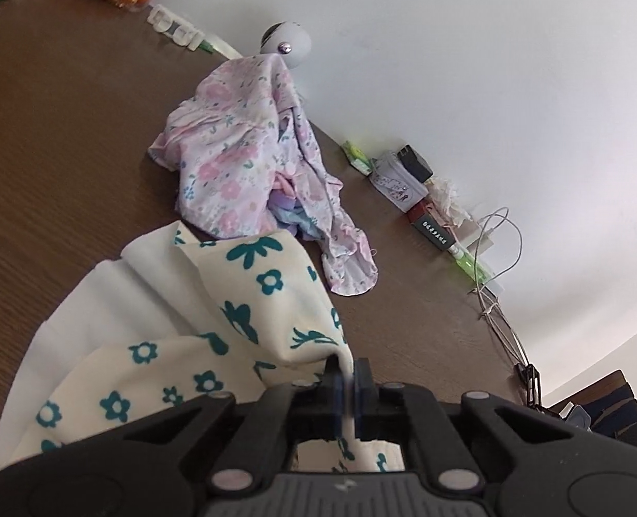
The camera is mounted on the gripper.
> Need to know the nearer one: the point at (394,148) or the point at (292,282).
the point at (292,282)
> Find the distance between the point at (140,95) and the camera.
roughly 34.8 cm
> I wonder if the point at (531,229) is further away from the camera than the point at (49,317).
yes
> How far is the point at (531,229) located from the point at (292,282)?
roughly 87.5 cm
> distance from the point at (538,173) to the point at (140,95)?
roughly 79.8 cm
